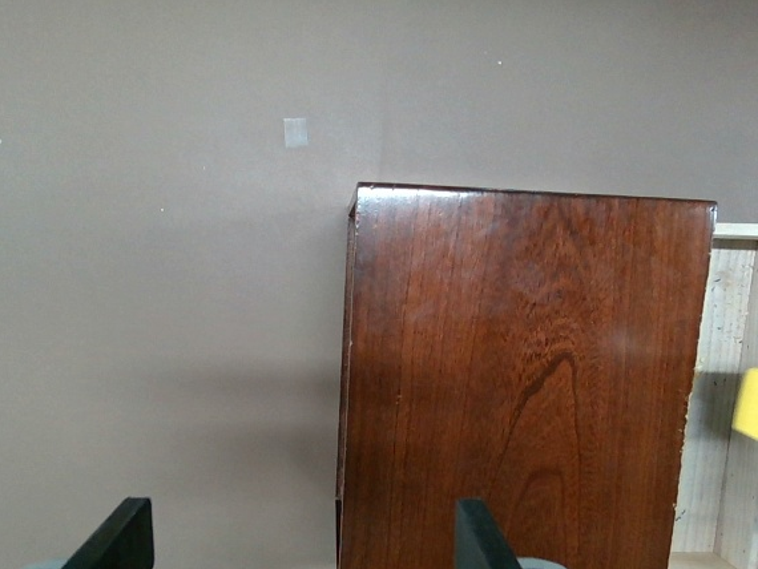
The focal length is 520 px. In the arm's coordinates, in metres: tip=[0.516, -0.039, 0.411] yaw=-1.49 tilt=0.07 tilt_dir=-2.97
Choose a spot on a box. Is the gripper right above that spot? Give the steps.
Box: pixel (519, 395)
Where the gripper would land: (325, 316)
Gap right in the picture ~ 0.145 m
Gap up in the picture ~ -0.031 m
Picture right, in the arm's axes = (cos(yaw), sin(yaw)) = (cos(-1.49), sin(-1.49)) = (0.081, -0.997)
Picture up, in the arm's axes = (-sin(yaw), cos(yaw)) = (0.997, 0.081)
Move = gap right * picture right + gap up * picture up = 0.145 * (0.081, -0.997) + (-0.031) * (0.997, 0.081) = (-0.019, -0.147) m
Target = tip + move = (0.516, -0.039) + (-0.019, -0.147) = (0.497, -0.186) m
Length of the move = sqrt((-0.019)**2 + (-0.147)**2) = 0.148 m
Lined up (within 0.02 m)? 0.148 >= 0.02, so no
